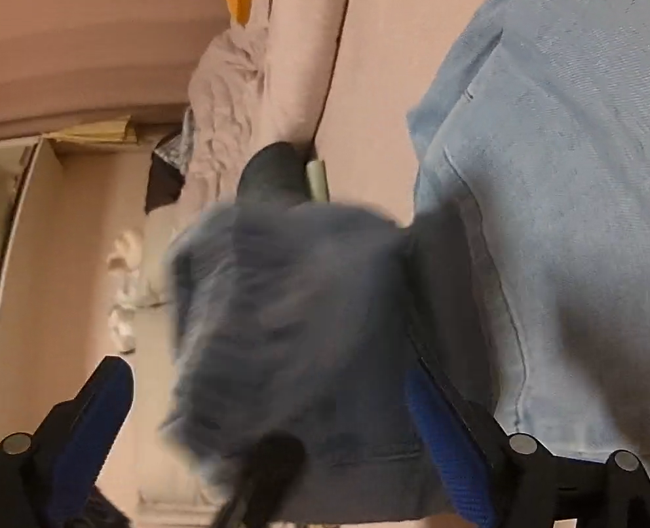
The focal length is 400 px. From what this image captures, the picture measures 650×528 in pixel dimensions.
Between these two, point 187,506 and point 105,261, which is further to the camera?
point 105,261

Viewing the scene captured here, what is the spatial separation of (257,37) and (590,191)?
872 millimetres

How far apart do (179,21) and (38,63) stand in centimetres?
59.1

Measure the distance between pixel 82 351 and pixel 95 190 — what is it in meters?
0.69

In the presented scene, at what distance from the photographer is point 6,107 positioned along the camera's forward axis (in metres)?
1.22

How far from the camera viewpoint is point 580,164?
105 mm

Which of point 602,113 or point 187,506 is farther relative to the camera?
point 187,506

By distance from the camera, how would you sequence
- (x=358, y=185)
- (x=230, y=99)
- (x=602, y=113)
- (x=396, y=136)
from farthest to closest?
(x=230, y=99) → (x=358, y=185) → (x=396, y=136) → (x=602, y=113)

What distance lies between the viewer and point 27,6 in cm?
87.5

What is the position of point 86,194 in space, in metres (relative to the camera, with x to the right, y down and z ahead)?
(-1.016, -0.298, 1.506)

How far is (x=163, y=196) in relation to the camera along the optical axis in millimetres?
1286

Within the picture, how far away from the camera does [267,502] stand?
101mm

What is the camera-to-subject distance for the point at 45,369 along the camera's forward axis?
1268 mm

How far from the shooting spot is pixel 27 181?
4.202ft

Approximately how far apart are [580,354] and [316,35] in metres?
0.41

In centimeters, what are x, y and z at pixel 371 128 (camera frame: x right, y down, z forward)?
(4.2, -11.4, 33.1)

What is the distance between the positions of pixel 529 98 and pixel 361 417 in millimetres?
126

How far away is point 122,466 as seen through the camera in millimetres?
1151

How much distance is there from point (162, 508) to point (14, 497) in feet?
4.58

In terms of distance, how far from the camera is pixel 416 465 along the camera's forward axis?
13.7 cm

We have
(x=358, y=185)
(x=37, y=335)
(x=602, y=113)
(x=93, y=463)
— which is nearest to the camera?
(x=93, y=463)

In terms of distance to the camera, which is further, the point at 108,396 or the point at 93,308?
the point at 93,308

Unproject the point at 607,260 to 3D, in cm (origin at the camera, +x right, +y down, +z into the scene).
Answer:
(8.2, 0.0, 9.6)
